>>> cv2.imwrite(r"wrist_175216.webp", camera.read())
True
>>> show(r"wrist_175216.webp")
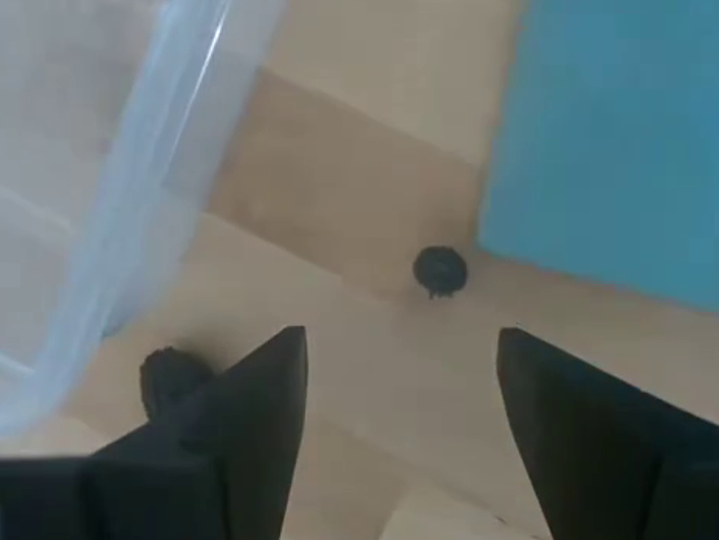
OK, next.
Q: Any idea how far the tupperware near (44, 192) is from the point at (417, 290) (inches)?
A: 5.1
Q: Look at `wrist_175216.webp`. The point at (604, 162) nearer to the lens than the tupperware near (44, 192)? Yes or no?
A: yes
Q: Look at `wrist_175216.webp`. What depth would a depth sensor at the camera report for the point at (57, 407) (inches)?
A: 7.1
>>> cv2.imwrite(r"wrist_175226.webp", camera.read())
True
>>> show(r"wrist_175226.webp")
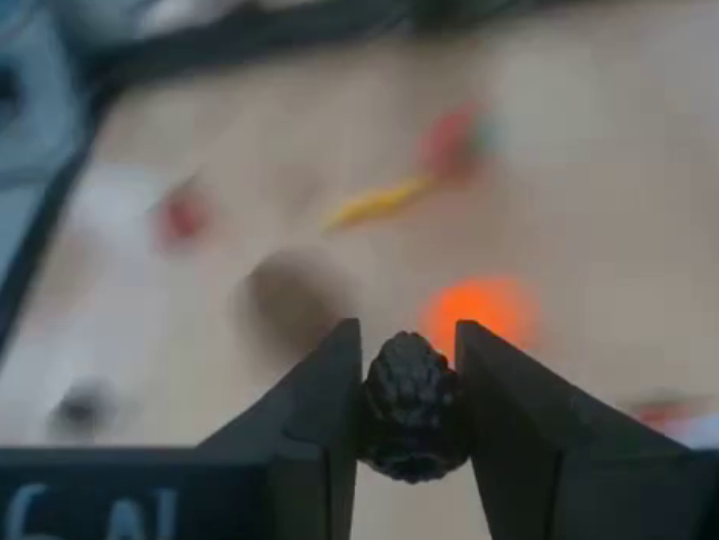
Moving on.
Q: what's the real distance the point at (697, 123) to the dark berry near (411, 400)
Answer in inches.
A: 14.0
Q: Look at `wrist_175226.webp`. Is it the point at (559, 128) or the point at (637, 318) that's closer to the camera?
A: point at (637, 318)
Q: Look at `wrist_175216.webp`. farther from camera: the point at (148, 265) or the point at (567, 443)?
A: point at (148, 265)
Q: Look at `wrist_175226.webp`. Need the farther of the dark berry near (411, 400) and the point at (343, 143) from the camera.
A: point at (343, 143)
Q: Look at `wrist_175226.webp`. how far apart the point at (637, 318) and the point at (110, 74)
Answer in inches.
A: 20.9
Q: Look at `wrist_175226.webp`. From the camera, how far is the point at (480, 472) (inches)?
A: 3.8
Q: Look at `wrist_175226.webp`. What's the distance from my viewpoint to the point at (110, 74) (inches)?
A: 20.5
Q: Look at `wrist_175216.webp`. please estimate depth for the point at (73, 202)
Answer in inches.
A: 6.6
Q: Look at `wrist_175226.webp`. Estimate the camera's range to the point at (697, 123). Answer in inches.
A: 13.3
